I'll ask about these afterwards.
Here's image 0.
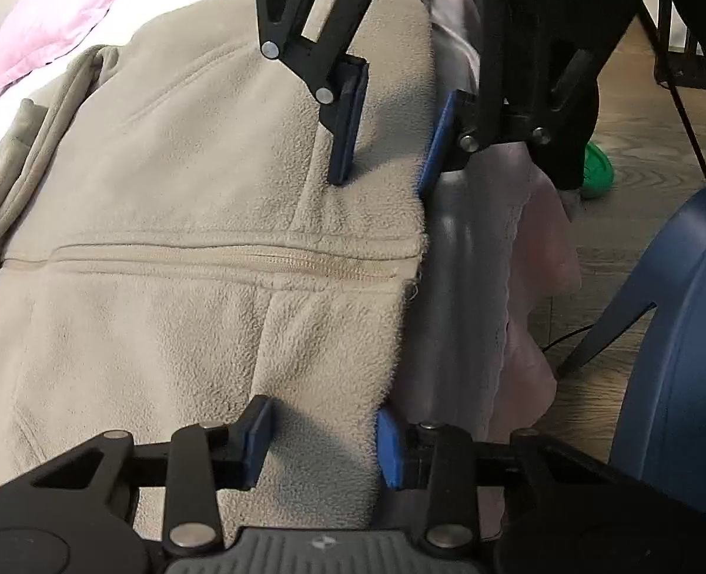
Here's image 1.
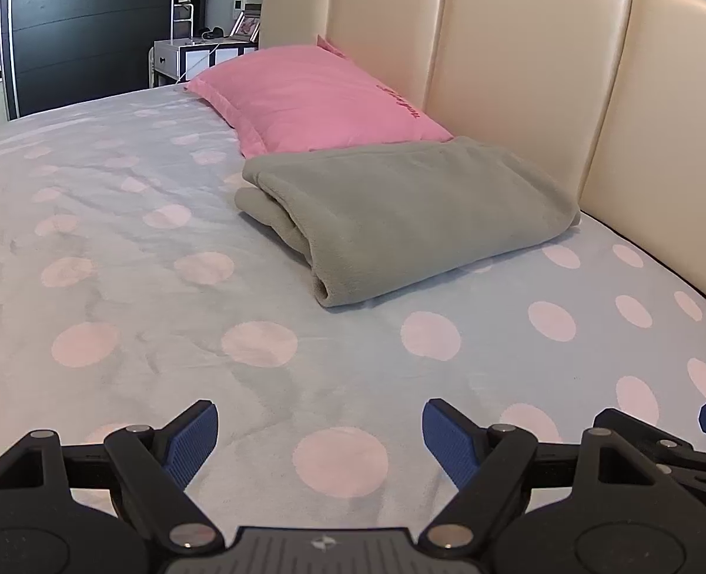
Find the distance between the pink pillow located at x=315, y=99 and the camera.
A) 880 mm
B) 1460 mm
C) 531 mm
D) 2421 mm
A
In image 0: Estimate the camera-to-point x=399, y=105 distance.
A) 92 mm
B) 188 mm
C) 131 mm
B
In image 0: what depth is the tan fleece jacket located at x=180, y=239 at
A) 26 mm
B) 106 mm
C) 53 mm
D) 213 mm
D
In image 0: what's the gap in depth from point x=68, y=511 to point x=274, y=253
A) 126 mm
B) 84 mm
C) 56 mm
A
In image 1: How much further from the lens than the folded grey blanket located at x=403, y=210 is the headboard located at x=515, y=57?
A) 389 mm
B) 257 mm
B
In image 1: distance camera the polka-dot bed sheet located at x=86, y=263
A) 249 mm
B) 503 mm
B
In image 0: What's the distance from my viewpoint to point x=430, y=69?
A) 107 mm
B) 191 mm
B
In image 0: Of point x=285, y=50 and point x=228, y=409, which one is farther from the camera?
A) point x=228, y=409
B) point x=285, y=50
A
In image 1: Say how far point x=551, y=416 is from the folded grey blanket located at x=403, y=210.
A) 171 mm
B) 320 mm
B
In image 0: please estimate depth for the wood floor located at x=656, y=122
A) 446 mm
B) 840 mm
B
